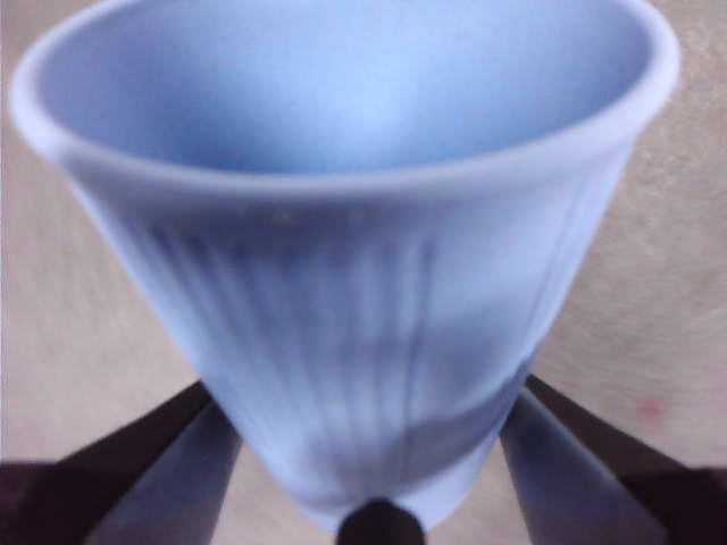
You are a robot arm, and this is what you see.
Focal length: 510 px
Work out how far the cup at x=352, y=285 is from the camera's viewpoint. Roughly is fine. Spell it out. -> Six centimetres.
Which has the lower depth value, the point at x=707, y=93 or the point at x=252, y=140? -> The point at x=252, y=140.
Out of the point at x=323, y=95 and the point at x=524, y=251, which is closer in? -> The point at x=524, y=251.
